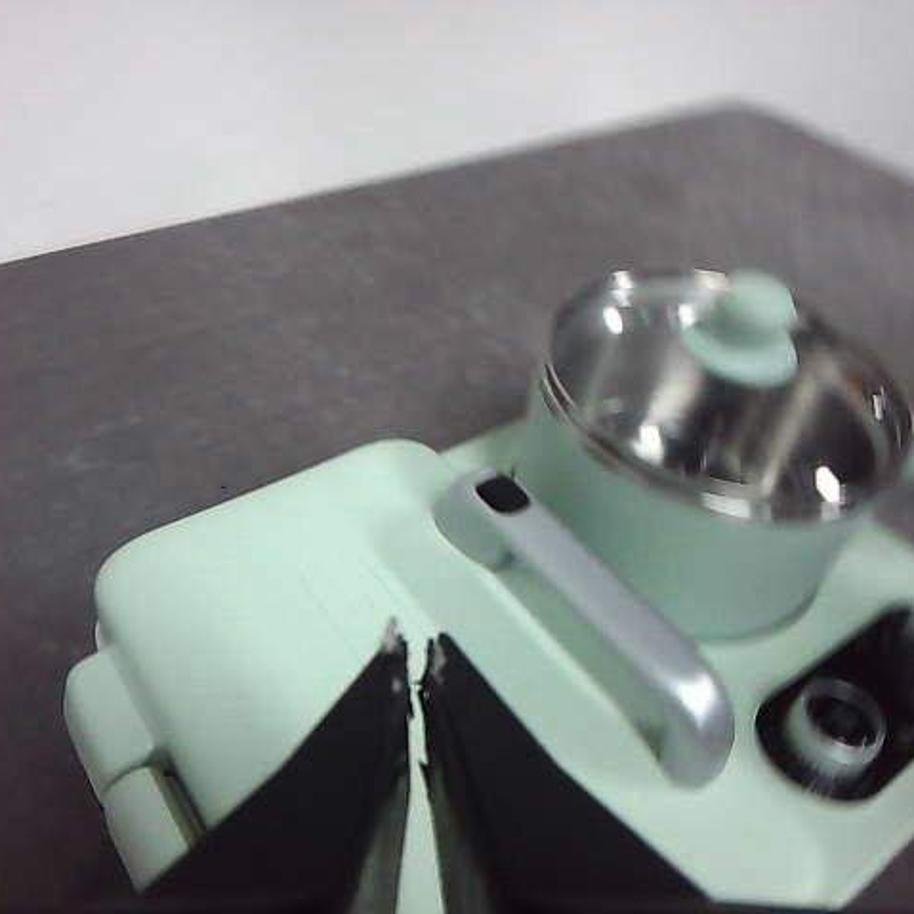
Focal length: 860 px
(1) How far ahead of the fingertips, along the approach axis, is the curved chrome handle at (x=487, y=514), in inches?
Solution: 7.9
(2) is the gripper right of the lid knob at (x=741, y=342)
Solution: No.
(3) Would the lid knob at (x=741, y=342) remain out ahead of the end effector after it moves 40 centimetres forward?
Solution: No.
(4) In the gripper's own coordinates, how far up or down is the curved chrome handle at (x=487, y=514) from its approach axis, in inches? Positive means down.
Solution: 2.6
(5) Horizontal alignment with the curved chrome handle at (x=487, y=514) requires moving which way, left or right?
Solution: right
